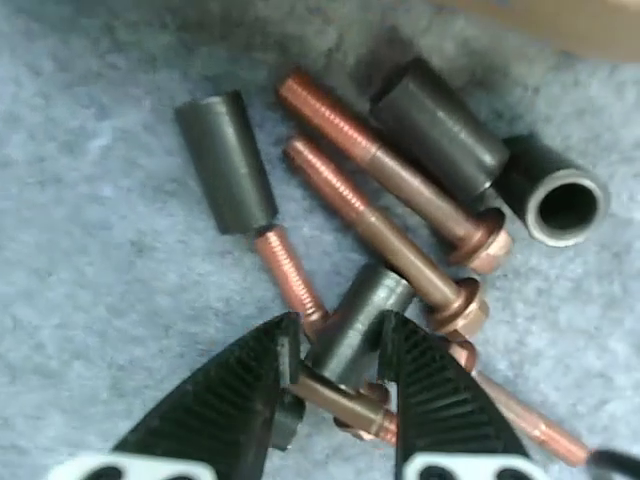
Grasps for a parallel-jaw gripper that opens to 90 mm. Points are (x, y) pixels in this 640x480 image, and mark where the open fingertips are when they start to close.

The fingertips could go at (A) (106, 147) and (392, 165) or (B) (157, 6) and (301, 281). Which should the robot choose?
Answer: B

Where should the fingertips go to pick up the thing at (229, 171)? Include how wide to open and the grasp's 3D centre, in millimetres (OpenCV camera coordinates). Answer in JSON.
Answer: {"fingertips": [[163, 178], [307, 142]], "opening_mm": 40, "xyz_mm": [-26, -21, 119]}

